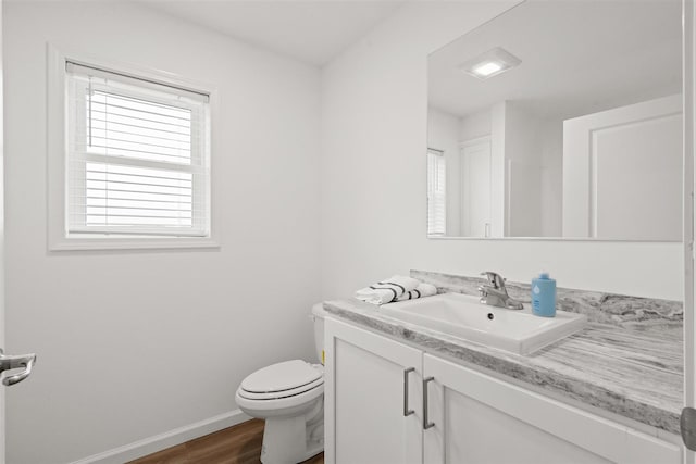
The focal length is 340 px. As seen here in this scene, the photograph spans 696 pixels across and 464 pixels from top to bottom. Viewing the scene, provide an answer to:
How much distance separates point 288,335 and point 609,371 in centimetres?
192

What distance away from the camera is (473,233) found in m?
1.55

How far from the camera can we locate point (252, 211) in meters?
2.20

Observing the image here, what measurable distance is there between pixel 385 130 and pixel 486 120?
0.61 m

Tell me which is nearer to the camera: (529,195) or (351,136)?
(529,195)

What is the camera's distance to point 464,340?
0.95m

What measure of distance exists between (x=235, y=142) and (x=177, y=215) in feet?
1.86

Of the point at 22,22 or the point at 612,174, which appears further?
the point at 22,22

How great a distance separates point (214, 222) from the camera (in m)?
2.05

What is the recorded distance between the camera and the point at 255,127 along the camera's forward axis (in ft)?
7.25

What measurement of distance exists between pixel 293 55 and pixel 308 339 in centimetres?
200

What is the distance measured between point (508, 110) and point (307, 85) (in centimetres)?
151

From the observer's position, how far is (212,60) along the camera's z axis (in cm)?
205

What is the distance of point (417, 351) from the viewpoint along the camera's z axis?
1037mm

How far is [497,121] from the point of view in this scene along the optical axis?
1.47 metres

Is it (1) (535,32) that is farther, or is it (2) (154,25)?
(2) (154,25)

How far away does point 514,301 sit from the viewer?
1285 millimetres

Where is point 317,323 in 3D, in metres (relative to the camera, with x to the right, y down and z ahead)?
(-0.20, 0.59, 2.18)

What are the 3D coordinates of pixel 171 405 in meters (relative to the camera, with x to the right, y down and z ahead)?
(-1.00, 0.98, 1.91)

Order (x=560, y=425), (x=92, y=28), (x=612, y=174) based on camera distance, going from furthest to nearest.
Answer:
(x=92, y=28), (x=612, y=174), (x=560, y=425)

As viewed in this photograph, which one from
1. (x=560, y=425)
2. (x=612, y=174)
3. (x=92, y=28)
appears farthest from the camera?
(x=92, y=28)

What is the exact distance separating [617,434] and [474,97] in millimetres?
1352

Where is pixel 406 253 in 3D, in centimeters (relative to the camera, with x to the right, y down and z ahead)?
(32, 12, 184)
